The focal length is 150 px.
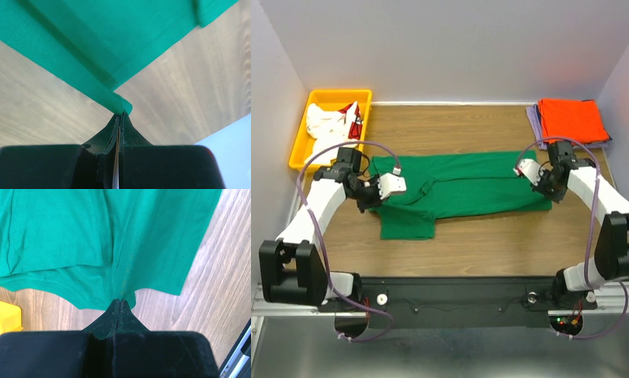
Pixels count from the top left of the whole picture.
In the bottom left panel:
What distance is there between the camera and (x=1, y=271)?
0.248m

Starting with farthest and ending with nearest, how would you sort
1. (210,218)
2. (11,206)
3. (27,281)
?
(27,281) → (11,206) → (210,218)

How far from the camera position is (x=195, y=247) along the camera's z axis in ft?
0.676

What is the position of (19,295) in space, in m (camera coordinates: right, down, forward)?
(-0.191, 0.017, 0.270)

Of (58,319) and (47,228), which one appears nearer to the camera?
(47,228)

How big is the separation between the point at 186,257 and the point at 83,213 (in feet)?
0.506

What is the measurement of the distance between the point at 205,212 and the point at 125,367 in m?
0.217

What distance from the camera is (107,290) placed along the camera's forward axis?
241 mm

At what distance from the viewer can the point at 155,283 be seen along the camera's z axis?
22.8 cm

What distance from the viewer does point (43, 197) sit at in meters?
0.208

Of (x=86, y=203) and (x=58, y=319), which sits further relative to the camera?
(x=58, y=319)

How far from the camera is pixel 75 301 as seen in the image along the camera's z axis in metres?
0.257

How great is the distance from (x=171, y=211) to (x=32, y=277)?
23.3cm

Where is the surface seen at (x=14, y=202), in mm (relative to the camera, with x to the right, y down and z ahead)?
(-159, -117, 216)

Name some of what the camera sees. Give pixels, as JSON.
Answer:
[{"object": "pinched cloth", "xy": [121, 292]}]

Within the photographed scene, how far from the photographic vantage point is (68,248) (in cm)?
22.7

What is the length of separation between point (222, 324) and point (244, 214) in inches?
6.20

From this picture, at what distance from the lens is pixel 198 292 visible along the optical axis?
22.7 cm
